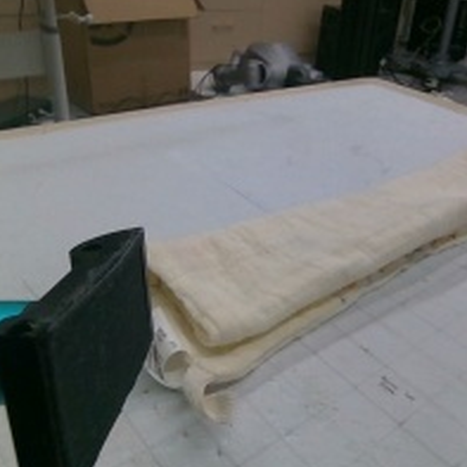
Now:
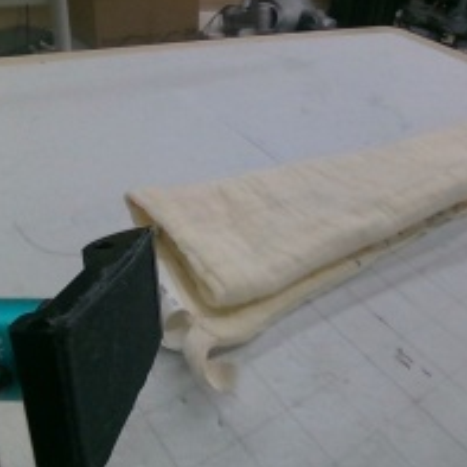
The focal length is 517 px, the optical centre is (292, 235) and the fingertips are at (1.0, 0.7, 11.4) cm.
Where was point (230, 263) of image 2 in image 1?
[223, 306]
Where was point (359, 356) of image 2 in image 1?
[346, 386]
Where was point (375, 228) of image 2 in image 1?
[356, 267]
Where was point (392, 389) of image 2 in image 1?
[378, 414]
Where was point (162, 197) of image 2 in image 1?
[159, 251]
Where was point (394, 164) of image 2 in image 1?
[373, 207]
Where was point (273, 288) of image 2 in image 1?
[264, 326]
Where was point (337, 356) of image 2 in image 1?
[326, 387]
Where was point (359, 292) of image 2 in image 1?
[344, 327]
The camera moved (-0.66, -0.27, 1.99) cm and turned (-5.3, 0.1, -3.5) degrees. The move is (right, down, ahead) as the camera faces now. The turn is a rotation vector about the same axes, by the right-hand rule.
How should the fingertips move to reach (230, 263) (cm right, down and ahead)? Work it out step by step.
In image 1: (223, 306)
Lens distortion: small
With the camera's turn undone = (223, 306) rotated by (5.3, -0.1, 3.5) degrees = (220, 253)
Parallax in x = 220 - 230 = -10 px
Pixels from centre = 220 - 292 = -72 px
Depth = (focal length · move right - pixels from centre · move ahead) / parallax = (517 · (-0.66) - (-72) · 1.99) / (-10) = (-341.22 - (-143.28)) / (-10) = -197.94 / (-10) = 19.8 cm
Right of the camera = (x - centre x) · depth / focal length = (230 - 292) · 19.8 / 517 = -2.4 cm
Down from the camera = (y - centre y) · depth / focal length = (263 - 235) · 19.8 / 517 = 1.1 cm
Offset = (right, down, depth) - fingertips = (-2.4, 1.1, 19.8) - (1.0, 0.7, 11.4) = (-3.4, 0.4, 8.4) cm
Would the fingertips close on that exact spot? no
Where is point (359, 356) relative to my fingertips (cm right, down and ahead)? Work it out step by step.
In image 1: (346, 386)
Lens distortion: small
With the camera's turn undone = (346, 386) rotated by (5.3, -0.1, 3.5) degrees = (336, 338)
Parallax in x = 336 - 359 = -23 px
Pixels from centre = 336 - 292 = 44 px
Depth = (focal length · move right - pixels from centre · move ahead) / parallax = (517 · (-0.66) - 44 · 1.99) / (-23) = (-341.22 - 87.56) / (-23) = -428.78 / (-23) = 18.6 cm
Right of the camera = (x - centre x) · depth / focal length = (359 - 292) · 18.6 / 517 = 2.4 cm
Down from the camera = (y - centre y) · depth / focal length = (356 - 235) · 18.6 / 517 = 4.4 cm
Offset = (right, down, depth) - fingertips = (2.4, 4.4, 18.6) - (1.0, 0.7, 11.4) = (1.4, 3.7, 7.2) cm
Would the fingertips close on that exact spot? no
